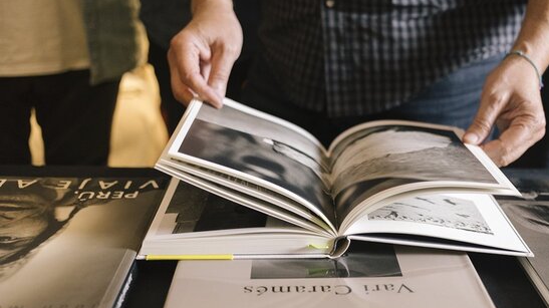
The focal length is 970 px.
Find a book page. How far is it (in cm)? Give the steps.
Location: (442, 222)
Edge pixels: (357, 220), (514, 230)
Apparent size = √((514 - 357)² + (230 - 220)²) = 157 px
True size ≈ 17.8 cm
Depth = focal length · true size / apparent size = 970 · 17.8 / 157 = 110.0 cm
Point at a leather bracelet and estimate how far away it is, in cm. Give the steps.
Location: (529, 61)
Edge pixels: (512, 50), (543, 82)
Apparent size = √((543 - 512)² + (82 - 50)²) = 45 px
True size ≈ 6.0 cm
Depth = focal length · true size / apparent size = 970 · 6.0 / 45 = 129.3 cm
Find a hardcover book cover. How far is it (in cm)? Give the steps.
Location: (329, 297)
Edge pixels: (167, 300), (486, 294)
Apparent size = √((486 - 167)² + (300 - 294)²) = 319 px
True size ≈ 32.8 cm
Depth = focal length · true size / apparent size = 970 · 32.8 / 319 = 99.7 cm
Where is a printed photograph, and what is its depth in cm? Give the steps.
Location: (404, 158)
Edge pixels: (336, 158), (487, 170)
Apparent size = √((487 - 336)² + (170 - 158)²) = 151 px
True size ≈ 18.3 cm
Depth = focal length · true size / apparent size = 970 · 18.3 / 151 = 117.6 cm
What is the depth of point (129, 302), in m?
1.018
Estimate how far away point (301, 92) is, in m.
1.484
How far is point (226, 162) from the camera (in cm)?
107.8
